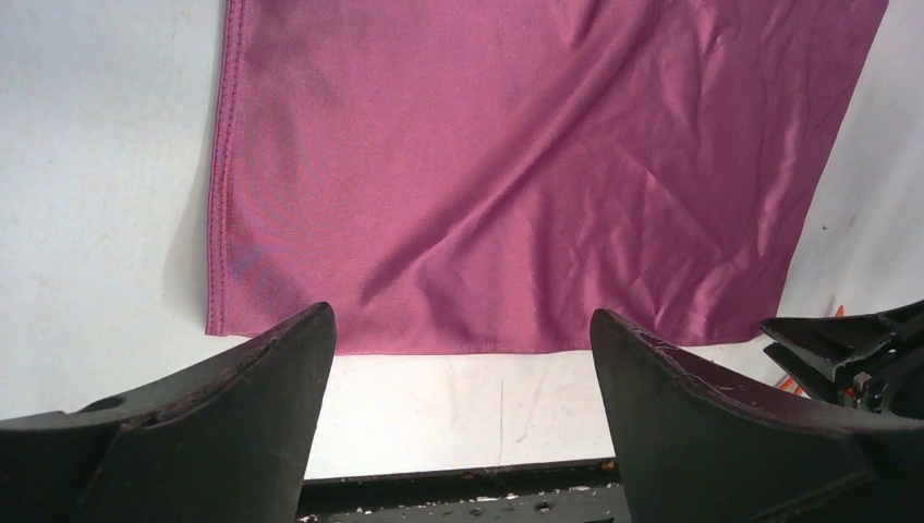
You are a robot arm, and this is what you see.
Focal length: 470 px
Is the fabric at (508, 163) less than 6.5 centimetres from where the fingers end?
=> no
